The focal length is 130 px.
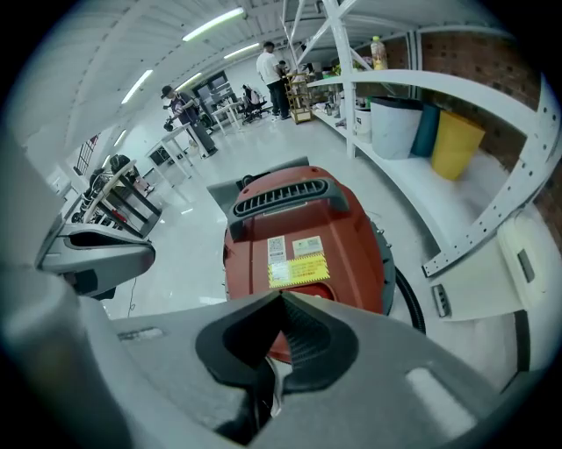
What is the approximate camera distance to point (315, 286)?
0.370ft

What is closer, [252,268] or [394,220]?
[252,268]

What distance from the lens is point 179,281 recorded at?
67.9 cm

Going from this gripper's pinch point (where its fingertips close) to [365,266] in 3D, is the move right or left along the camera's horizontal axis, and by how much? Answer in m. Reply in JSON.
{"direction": "right", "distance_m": 0.087}

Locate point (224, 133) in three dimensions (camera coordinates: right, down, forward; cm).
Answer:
(-171.9, -273.2, 329.6)

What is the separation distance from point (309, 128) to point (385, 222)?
1696 millimetres

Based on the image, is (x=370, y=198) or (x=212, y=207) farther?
(x=212, y=207)

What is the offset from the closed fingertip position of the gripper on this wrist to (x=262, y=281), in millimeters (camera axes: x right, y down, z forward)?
(-14, 4, 24)

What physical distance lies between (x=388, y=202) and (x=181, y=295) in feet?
4.19

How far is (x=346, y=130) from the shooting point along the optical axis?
883mm

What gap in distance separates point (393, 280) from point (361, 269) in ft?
0.36

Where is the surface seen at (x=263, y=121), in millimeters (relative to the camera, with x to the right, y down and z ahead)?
(-469, -2652, 2851)

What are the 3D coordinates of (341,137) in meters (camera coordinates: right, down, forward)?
(0.617, -0.930, 1.178)

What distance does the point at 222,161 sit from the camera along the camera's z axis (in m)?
1.70

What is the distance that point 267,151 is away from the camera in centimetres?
142.7

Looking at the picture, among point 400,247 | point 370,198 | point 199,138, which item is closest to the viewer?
point 400,247

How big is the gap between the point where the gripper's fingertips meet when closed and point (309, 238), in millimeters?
62

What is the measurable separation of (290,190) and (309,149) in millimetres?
1275

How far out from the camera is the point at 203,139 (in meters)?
1.95

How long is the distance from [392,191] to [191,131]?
2.86 m

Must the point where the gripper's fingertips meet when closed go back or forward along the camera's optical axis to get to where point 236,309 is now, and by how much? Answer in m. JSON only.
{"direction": "back", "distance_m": 0.037}

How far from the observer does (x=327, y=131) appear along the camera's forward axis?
135.1cm

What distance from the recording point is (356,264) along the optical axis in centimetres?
11.4

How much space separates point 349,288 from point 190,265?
924mm

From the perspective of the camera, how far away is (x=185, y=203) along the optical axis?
4.174 feet

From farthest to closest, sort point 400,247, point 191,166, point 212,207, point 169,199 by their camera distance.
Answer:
point 191,166
point 169,199
point 212,207
point 400,247
